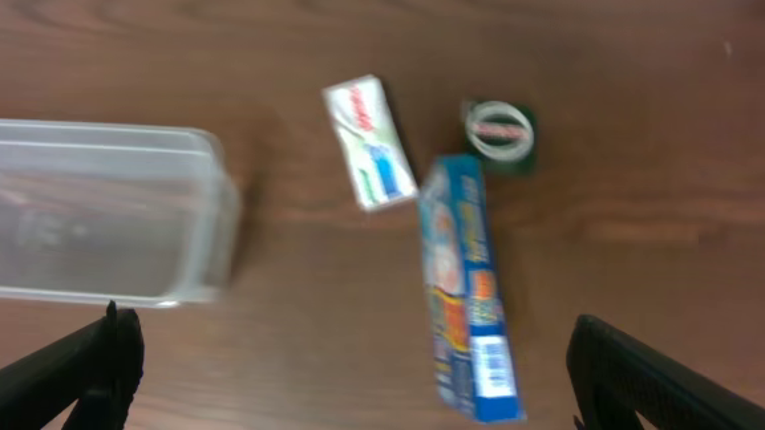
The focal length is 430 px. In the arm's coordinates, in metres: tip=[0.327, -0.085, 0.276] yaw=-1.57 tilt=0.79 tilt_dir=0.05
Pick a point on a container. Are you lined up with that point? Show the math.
Container: pixel (88, 209)
Spot straight below the gripper: (373, 350)
Gap right in the picture: about -0.275 m
Gap up in the picture: about 0.125 m
Picture right, in the arm's axes = (cos(yaw), sin(yaw)) = (cos(-1.57), sin(-1.57)) = (0.001, -1.000)
Picture up, in the arm's axes = (-sin(yaw), cos(yaw)) = (1.000, 0.001)
Move = gap right * picture right + gap up * picture up = -0.275 * (0.001, -1.000) + 0.125 * (1.000, 0.001) = (0.125, 0.275) m
Target = tip + move = (0.327, -0.085) + (0.125, 0.275) = (0.452, 0.190) m
Length of the move = sqrt(0.125^2 + 0.275^2) = 0.302 m
Lined up (within 0.02 m)? 0.302 >= 0.02, so no
